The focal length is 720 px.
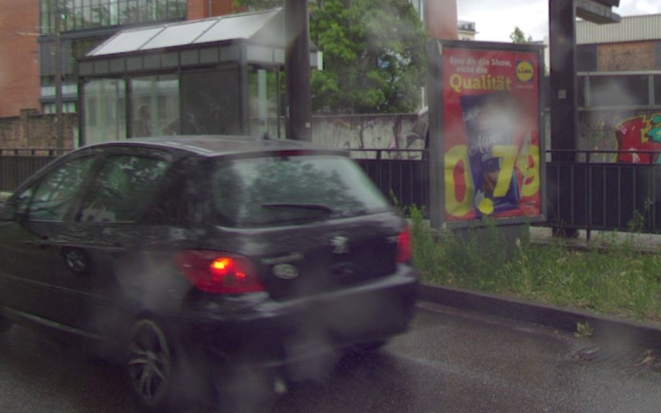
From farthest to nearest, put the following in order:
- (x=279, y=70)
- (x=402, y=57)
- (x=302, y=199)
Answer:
(x=402, y=57) > (x=279, y=70) > (x=302, y=199)

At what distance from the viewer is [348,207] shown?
4028 mm

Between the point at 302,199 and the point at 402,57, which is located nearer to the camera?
the point at 302,199

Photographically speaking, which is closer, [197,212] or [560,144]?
[197,212]

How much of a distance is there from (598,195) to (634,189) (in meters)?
0.39

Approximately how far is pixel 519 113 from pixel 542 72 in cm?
51

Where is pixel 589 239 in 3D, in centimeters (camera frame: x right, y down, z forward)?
(276, 36, 743)

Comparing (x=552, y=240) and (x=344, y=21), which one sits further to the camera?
(x=344, y=21)

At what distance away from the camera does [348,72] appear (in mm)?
31590

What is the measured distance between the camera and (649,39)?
2163 centimetres

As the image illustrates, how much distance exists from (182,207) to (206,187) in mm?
196

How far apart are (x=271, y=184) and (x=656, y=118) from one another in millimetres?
14600

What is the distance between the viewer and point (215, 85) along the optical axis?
36.6 ft

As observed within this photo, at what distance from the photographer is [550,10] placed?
7.63 meters

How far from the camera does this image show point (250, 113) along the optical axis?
1085cm

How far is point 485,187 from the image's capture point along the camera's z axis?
723 centimetres

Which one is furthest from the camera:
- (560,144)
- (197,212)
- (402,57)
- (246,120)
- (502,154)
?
(402,57)

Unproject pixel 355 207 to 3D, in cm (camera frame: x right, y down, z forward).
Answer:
(14, 0, 399)

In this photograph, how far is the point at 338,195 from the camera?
13.1 feet

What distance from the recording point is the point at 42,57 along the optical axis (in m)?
46.4

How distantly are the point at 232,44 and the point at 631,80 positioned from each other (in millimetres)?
12314

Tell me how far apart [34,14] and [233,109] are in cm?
4071

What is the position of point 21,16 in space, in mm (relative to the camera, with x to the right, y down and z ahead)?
(-18773, -11538, 47340)
